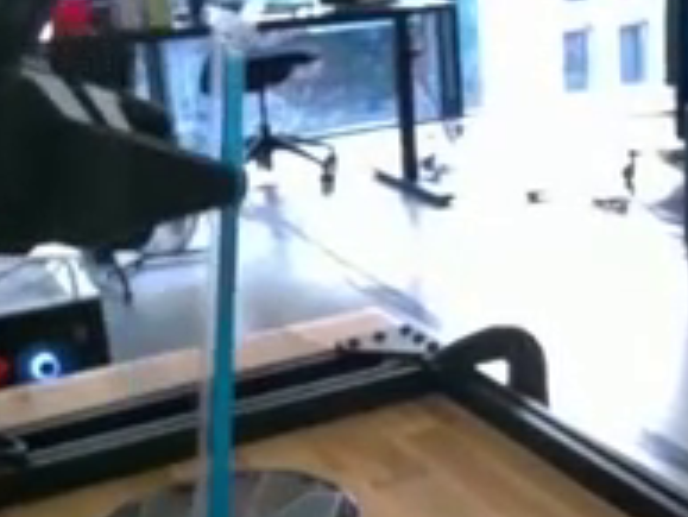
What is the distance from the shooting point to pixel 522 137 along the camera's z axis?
511.4cm

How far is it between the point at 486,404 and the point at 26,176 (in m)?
0.386

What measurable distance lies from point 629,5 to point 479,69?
0.783m

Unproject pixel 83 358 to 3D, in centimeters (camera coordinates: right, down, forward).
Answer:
(-48.1, 19.4, 230.2)

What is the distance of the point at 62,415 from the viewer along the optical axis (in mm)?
749

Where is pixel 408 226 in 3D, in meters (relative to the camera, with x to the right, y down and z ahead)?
(0.258, -0.117, 4.378)

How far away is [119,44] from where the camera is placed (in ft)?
13.625

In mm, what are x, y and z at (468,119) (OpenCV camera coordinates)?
(580, -621, 5245)

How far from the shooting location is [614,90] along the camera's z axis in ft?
17.593

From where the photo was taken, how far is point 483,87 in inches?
206.73

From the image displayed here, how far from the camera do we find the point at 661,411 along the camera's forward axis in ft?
8.624

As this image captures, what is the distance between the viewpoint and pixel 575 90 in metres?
5.359

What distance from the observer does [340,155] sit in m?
5.133

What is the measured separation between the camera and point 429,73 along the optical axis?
518.4 cm

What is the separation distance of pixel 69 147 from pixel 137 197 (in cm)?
2.7
